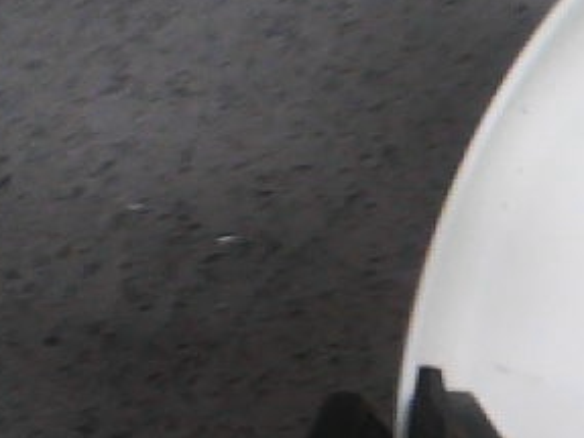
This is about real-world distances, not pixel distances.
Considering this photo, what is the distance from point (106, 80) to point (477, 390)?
0.462 feet

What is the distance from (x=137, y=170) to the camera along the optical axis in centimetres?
24.4

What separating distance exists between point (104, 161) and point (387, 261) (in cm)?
7.3

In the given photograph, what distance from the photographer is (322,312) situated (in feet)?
0.798

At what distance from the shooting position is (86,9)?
0.254m

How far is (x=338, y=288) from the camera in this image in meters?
0.246

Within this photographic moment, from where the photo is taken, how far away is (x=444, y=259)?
139 millimetres

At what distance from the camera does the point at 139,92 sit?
0.820ft

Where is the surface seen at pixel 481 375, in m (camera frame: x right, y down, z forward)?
(0.028, 0.023, 0.143)

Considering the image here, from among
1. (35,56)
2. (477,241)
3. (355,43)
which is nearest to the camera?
(477,241)

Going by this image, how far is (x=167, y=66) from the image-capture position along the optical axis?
0.254 metres

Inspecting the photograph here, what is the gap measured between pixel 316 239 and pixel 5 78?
8.2 cm

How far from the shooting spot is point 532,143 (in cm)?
14.5

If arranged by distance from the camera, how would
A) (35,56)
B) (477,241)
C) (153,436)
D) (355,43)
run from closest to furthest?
1. (477,241)
2. (153,436)
3. (35,56)
4. (355,43)

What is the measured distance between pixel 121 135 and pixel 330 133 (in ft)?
0.172

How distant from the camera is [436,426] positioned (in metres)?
0.109

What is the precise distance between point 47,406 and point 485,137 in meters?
0.126

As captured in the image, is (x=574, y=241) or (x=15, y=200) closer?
(x=574, y=241)

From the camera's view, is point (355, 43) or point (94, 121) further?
point (355, 43)

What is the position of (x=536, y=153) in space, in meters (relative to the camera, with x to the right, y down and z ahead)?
(0.036, -0.010, 0.146)

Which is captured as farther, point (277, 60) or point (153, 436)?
point (277, 60)

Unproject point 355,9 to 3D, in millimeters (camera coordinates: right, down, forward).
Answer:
(17, -57, 272)

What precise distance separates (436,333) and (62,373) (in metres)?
0.113
